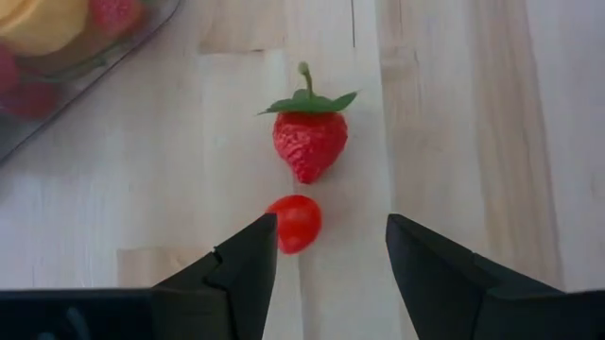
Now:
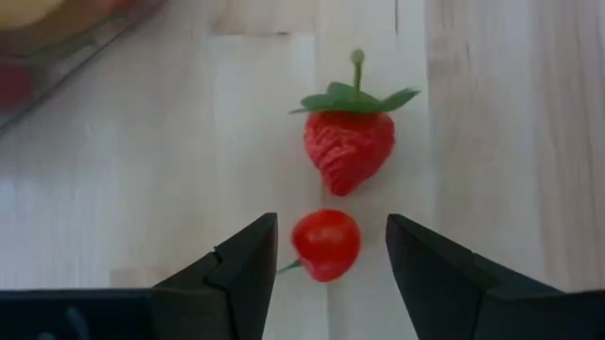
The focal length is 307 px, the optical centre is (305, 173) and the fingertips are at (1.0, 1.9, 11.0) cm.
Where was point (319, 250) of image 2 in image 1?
[286, 227]
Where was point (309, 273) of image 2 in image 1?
[279, 247]
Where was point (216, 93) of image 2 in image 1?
[204, 102]
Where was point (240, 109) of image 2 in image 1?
[222, 113]
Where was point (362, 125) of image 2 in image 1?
[317, 122]
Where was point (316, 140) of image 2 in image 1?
[279, 135]
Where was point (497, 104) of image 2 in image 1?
[443, 104]
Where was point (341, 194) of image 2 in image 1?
[305, 181]
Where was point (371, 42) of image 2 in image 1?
[332, 53]
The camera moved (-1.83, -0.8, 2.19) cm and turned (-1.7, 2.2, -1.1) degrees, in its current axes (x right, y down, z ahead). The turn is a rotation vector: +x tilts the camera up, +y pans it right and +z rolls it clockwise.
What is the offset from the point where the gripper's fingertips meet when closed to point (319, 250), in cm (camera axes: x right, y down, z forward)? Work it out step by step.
In image 1: (286, 227)
Lens distortion: small
Corrected for the turn = (286, 227) rotated by (1.7, -2.2, 1.1) degrees = (273, 217)
Disparity in x = 273 − 319 = -46 px
Pixels from centre = 273 − 305 = -32 px
Depth = (focal length × move right − pixels from centre × move ahead) ÷ disparity = (307 × (-1.83) − (-32) × 2.19) ÷ (-46) = (-561.81 − (-70.08)) ÷ (-46) = -491.73 ÷ (-46) = 10.7 cm
Right of the camera = (x − centre x) × depth ÷ focal length = (319 − 305) × 10.7 ÷ 307 = 0.5 cm
Down from the camera = (y − centre y) × depth ÷ focal length = (250 − 173) × 10.7 ÷ 307 = 2.7 cm
Offset = (right, down, depth) − fingertips = (0.5, 2.7, 10.7) − (1.0, 1.9, 11.0) = (-0.5, 0.8, -0.3) cm
Is that point where the fingertips would close? yes
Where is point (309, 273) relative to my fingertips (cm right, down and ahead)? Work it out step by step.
In image 1: (279, 247)
Lens distortion: small
Corrected for the turn = (279, 247) rotated by (1.7, -2.2, 1.1) degrees = (266, 237)
Disparity in x = 266 − 309 = -43 px
Pixels from centre = 266 − 305 = -39 px
Depth = (focal length × move right − pixels from centre × move ahead) ÷ disparity = (307 × (-1.83) − (-39) × 2.19) ÷ (-43) = (-561.81 − (-85.41)) ÷ (-43) = -476.4 ÷ (-43) = 11.1 cm
Right of the camera = (x − centre x) × depth ÷ focal length = (309 − 305) × 11.1 ÷ 307 = 0.1 cm
Down from the camera = (y − centre y) × depth ÷ focal length = (273 − 173) × 11.1 ÷ 307 = 3.6 cm
Offset = (right, down, depth) − fingertips = (0.1, 3.6, 11.1) − (1.0, 1.9, 11.0) = (-0.9, 1.7, 0.1) cm
Is that point where the fingertips would close? maybe
